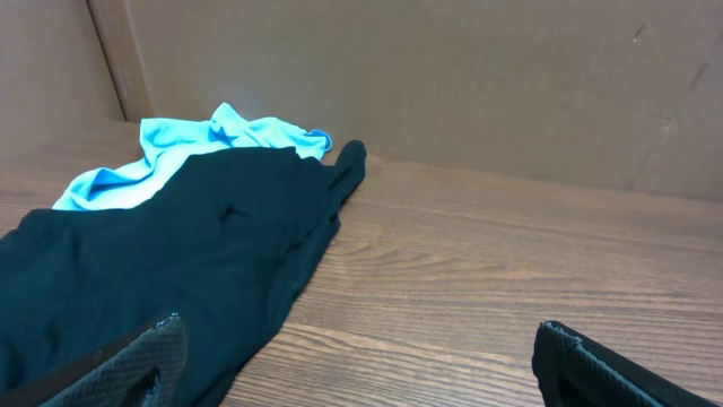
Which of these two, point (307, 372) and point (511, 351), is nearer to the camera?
point (307, 372)

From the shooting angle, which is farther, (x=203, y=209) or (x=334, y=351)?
(x=203, y=209)

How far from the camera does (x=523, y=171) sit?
59.8 cm

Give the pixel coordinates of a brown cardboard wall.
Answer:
(453,78)

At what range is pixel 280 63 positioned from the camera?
56.3 cm

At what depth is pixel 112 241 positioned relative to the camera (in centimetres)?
31.8

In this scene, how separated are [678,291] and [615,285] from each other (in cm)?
6.8

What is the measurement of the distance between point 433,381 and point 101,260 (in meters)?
0.277

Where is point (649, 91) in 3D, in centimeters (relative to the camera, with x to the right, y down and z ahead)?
(39.8, -15.8, 50.5)

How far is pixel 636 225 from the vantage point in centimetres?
49.0

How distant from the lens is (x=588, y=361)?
7.4 centimetres

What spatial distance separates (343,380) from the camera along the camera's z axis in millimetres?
263

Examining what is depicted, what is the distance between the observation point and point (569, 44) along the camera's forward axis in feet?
1.597

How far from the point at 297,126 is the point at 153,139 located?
0.218 m

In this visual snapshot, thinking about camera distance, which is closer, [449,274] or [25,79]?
[449,274]

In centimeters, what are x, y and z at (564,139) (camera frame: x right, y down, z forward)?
(30.9, -10.0, 55.9)

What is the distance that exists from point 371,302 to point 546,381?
24.9cm

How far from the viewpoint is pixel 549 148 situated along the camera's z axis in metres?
0.571
